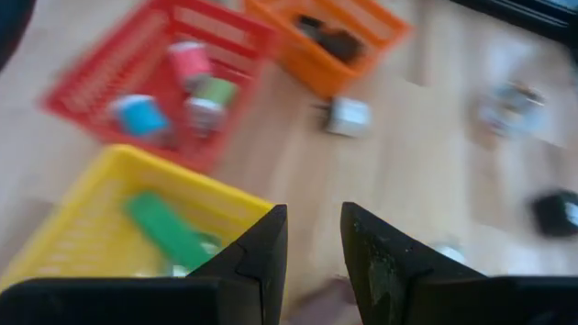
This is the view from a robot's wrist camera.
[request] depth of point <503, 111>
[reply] It's 336 mm away.
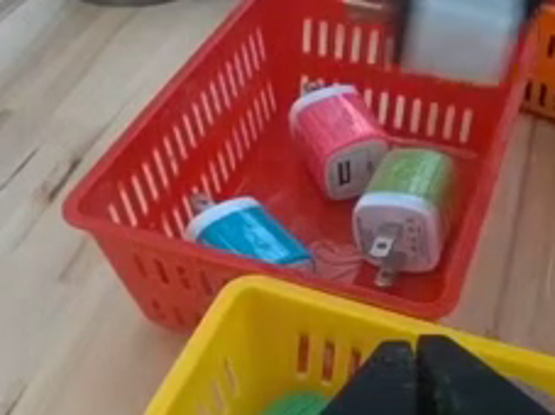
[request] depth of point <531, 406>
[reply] It's 80 mm away.
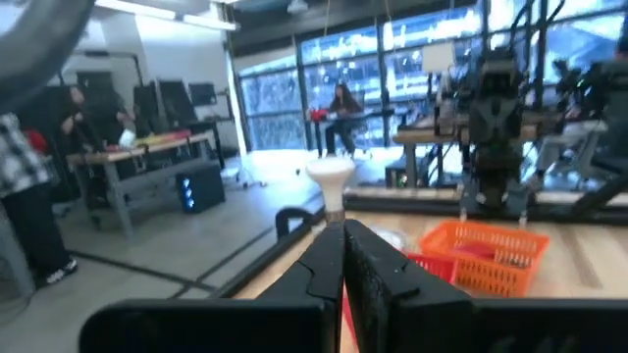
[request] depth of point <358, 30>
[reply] It's 4413 mm away.
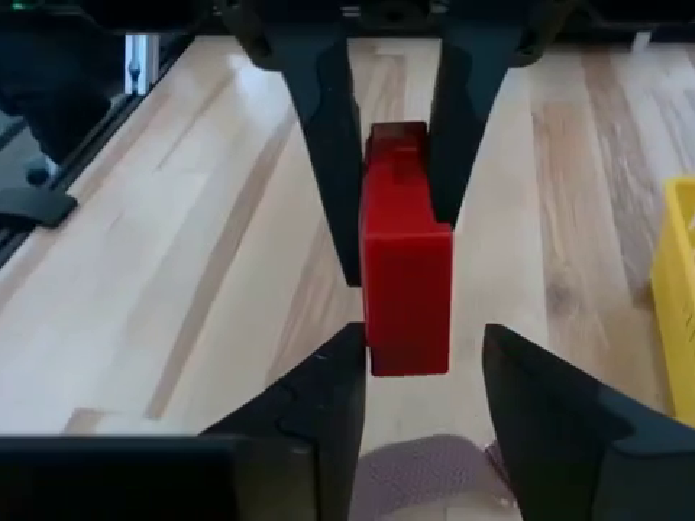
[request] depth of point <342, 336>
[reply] It's 97 mm away.
